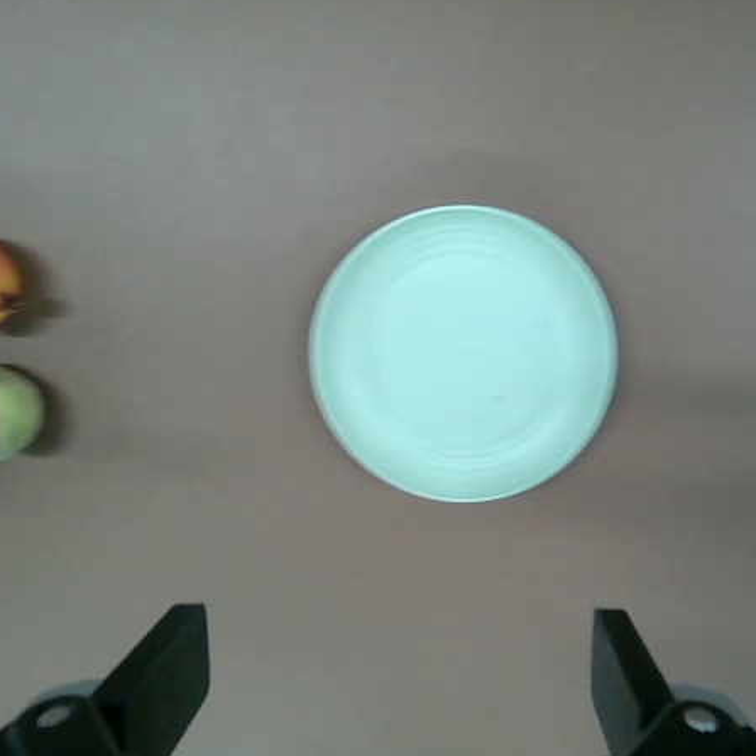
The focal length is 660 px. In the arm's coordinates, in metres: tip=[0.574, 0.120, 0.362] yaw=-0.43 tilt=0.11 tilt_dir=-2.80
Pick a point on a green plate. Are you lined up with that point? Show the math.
Green plate: at (462, 352)
Spot straight below the gripper: (466, 373)
Gap right in the picture: about -0.003 m
Gap up in the picture: about 0.017 m
Picture right, in the arm's axes = (cos(yaw), sin(yaw)) = (cos(-0.43), sin(-0.43)) = (0.909, -0.417)
Picture up, in the arm's axes = (-sin(yaw), cos(yaw)) = (0.417, 0.909)
Move = gap right * picture right + gap up * picture up = -0.003 * (0.909, -0.417) + 0.017 * (0.417, 0.909) = (0.004, 0.017) m
New position = tip + move = (0.574, 0.120) + (0.004, 0.017) = (0.578, 0.137) m
Length of the move = sqrt(0.004^2 + 0.017^2) = 0.017 m
Lined up (within 0.02 m)? 0.017 < 0.02, so yes
